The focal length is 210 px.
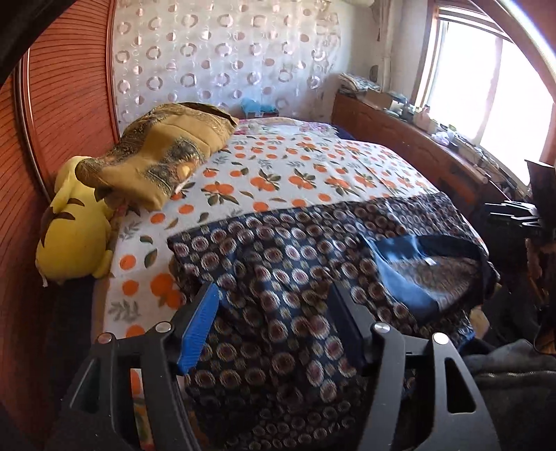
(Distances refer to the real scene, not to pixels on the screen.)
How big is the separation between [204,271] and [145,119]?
0.301 metres

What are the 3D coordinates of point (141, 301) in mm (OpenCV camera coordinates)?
(-123, 64, 166)

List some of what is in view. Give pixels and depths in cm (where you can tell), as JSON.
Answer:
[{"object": "dark navy garment", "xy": [288, 277], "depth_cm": 17.6}, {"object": "cluttered wooden ledge", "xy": [417, 138], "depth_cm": 125.0}, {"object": "orange-print sheet", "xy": [295, 166], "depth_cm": 37.7}, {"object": "mustard folded cloth", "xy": [166, 153], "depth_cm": 25.6}, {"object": "yellow plush toy", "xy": [72, 236]}]

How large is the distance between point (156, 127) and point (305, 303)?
324mm

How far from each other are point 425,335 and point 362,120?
2.112 meters

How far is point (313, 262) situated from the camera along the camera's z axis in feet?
0.637

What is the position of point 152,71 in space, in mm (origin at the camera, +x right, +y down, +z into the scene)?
(-1075, -1447, 1256)

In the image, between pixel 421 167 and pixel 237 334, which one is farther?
pixel 421 167

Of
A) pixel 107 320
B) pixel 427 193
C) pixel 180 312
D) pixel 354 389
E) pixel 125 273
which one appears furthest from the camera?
pixel 427 193

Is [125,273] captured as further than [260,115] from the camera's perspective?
No

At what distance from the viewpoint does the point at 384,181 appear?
0.394 metres

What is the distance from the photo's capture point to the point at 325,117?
2097 mm

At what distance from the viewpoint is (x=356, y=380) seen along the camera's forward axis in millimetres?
116

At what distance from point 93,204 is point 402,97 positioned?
240.0 centimetres

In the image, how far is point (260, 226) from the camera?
214 millimetres

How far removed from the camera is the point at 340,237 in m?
0.228

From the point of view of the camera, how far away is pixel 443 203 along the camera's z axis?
0.343 metres

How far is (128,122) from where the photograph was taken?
59.15 inches
